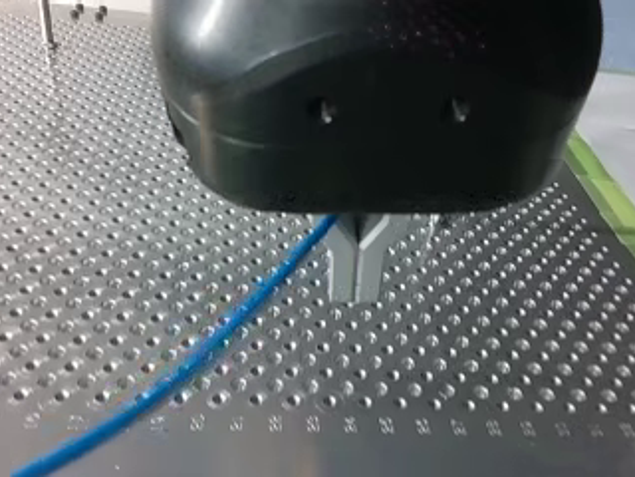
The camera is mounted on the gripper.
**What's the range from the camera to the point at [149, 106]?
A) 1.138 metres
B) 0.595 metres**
B

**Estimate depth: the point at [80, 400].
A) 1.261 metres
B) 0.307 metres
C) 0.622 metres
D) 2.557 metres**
B

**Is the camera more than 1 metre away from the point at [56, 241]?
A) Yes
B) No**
B

